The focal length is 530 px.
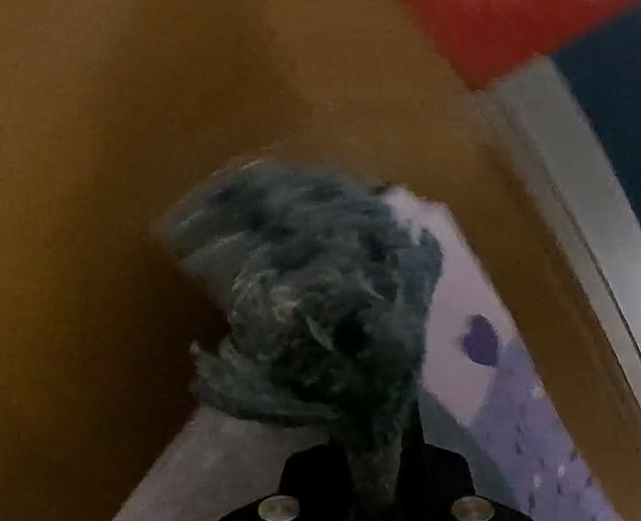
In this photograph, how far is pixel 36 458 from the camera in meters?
0.140

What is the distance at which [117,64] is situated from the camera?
21.3 centimetres

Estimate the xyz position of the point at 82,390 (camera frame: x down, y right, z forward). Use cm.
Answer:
(4.2, -8.0, 16.0)

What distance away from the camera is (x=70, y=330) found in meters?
0.164

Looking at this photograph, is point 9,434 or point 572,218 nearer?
point 9,434

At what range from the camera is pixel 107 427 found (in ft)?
0.528

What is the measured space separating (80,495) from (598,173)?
434mm

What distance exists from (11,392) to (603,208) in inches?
17.69

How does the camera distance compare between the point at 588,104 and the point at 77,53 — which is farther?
the point at 588,104

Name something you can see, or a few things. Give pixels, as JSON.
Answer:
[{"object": "blue-grey garment", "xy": [313, 310]}, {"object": "lilac dotted bedsheet", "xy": [510, 404]}]

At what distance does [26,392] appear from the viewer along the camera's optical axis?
0.146m

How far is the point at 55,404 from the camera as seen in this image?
0.497ft

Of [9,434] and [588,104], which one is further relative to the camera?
[588,104]

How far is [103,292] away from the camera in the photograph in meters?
0.177

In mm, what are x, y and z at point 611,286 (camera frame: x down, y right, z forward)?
(25, 274, 445)

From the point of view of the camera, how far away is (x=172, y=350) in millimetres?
188

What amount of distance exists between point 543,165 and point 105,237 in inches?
14.33
